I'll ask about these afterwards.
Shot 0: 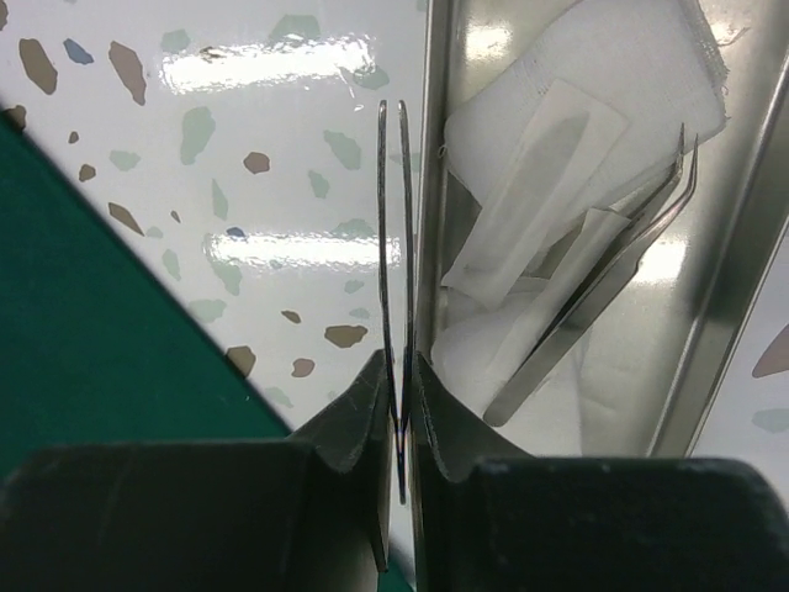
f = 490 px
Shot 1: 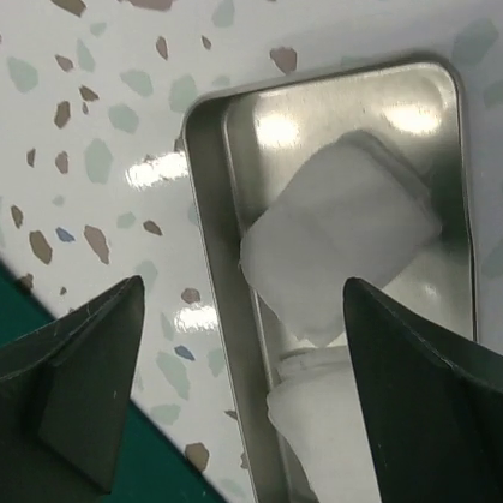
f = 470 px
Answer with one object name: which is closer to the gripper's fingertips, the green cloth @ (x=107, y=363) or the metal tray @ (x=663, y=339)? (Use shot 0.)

the metal tray

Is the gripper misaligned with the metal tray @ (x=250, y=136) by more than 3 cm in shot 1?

no

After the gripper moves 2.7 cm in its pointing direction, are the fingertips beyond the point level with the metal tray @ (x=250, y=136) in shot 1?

no

